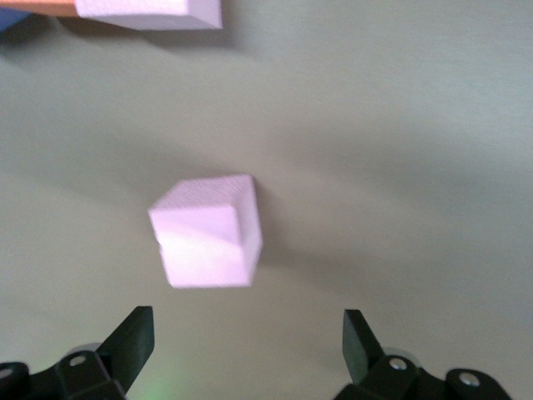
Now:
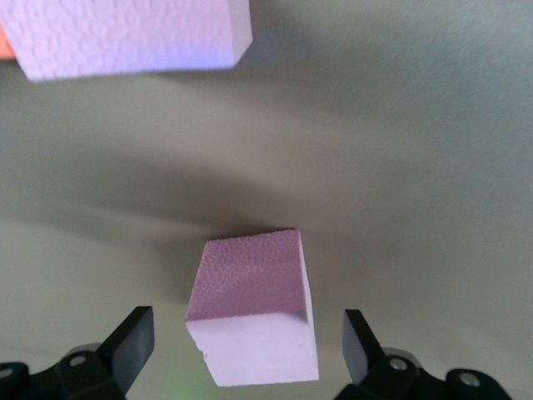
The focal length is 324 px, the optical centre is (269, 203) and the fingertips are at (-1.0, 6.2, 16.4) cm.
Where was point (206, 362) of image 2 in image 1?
[163, 257]
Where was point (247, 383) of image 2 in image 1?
[193, 284]
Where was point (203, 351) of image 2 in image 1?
[160, 243]
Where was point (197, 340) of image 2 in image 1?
[157, 233]
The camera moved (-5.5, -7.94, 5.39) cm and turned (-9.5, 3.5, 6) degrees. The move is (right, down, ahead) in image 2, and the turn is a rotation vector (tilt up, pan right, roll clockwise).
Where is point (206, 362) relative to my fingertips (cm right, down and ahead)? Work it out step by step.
In image 1: (163, 257)
Lens distortion: small
With the camera's turn undone = (163, 257) rotated by (9.5, -3.5, -6) degrees = (146, 215)
Disparity in y = 215 − 362 = -147 px
Pixels from centre = 215 − 203 = 12 px
Depth = (focal length × move down − pixels from centre × move ahead) / disparity = (324 × (-7.94) − 12 × 5.39) / (-147) = (-2572.56 − 64.68) / (-147) = -2637.24 / (-147) = 17.9 cm
Right of the camera = (x − centre x) × depth / focal length = (206 − 269) × 17.9 / 324 = -3.5 cm
Down from the camera = (y − centre y) × depth / focal length = (362 − 203) × 17.9 / 324 = 8.8 cm
From the fingertips = (right, down, depth) − fingertips = (-3.5, 8.8, 17.9) − (-1.0, 6.2, 16.4) = (-2.5, 2.6, 1.5) cm
Would closing now pinch that exact spot? no
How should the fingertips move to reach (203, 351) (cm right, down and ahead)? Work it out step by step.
In image 1: (160, 243)
Lens distortion: small
With the camera's turn undone = (160, 243) rotated by (9.5, -3.5, -6) degrees = (141, 202)
Disparity in y = 202 − 351 = -149 px
Pixels from centre = 202 − 203 = -1 px
Depth = (focal length × move down − pixels from centre × move ahead) / disparity = (324 × (-7.94) − (-1) × 5.39) / (-149) = (-2572.56 − (-5.39)) / (-149) = -2567.17 / (-149) = 17.2 cm
Right of the camera = (x − centre x) × depth / focal length = (203 − 269) × 17.2 / 324 = -3.5 cm
Down from the camera = (y − centre y) × depth / focal length = (351 − 203) × 17.2 / 324 = 7.9 cm
From the fingertips = (right, down, depth) − fingertips = (-3.5, 7.9, 17.2) − (-1.0, 6.2, 16.4) = (-2.5, 1.7, 0.8) cm
Would closing now pinch that exact spot? maybe
